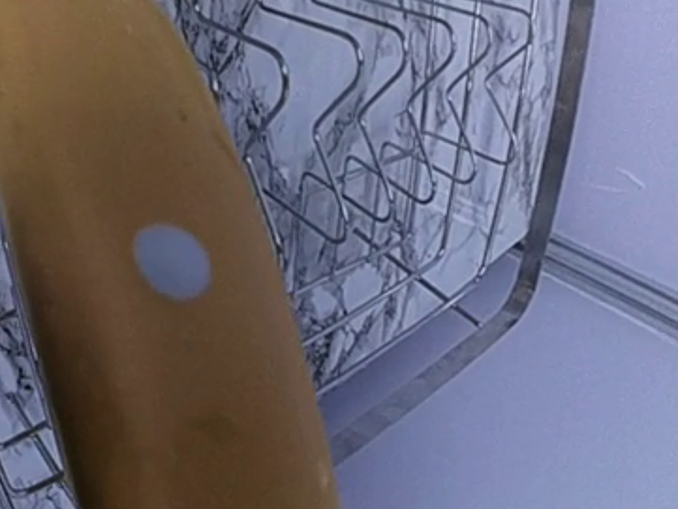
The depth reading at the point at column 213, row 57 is 27.6 cm.
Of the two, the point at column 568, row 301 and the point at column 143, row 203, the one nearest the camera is the point at column 143, row 203.
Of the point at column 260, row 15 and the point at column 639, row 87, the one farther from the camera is the point at column 639, row 87.
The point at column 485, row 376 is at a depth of 54.5 cm.
